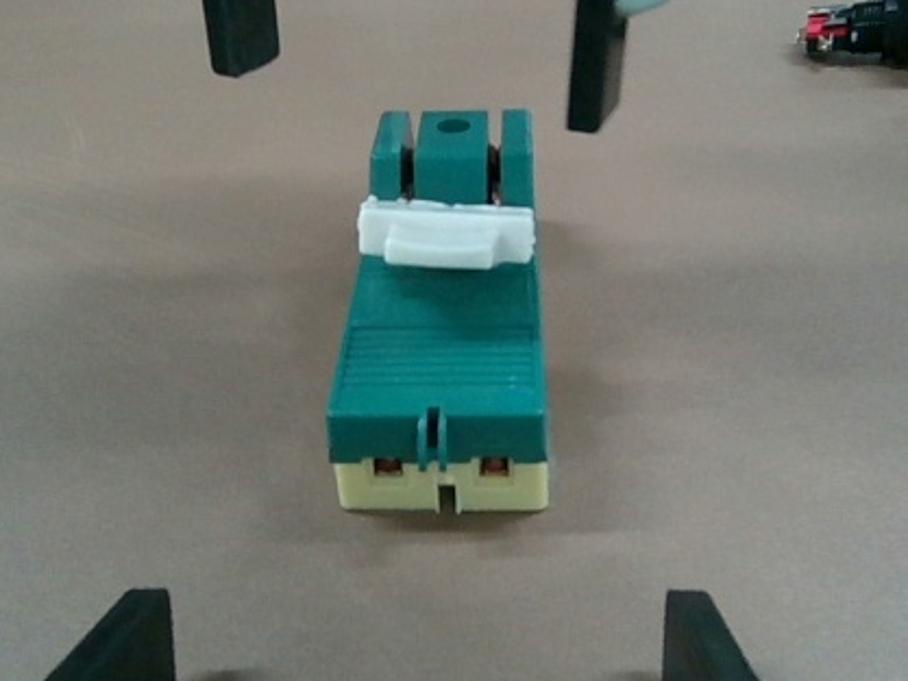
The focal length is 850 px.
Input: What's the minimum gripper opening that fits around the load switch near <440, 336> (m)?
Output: The estimated width of the load switch near <440, 336> is 0.042 m.
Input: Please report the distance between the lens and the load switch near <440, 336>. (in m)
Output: The z-distance from the camera to the load switch near <440, 336> is 0.178 m.
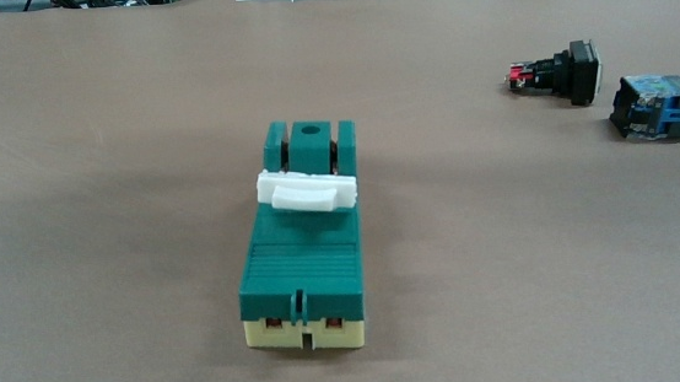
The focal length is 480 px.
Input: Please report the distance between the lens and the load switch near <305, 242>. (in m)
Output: The z-distance from the camera to the load switch near <305, 242> is 0.181 m.
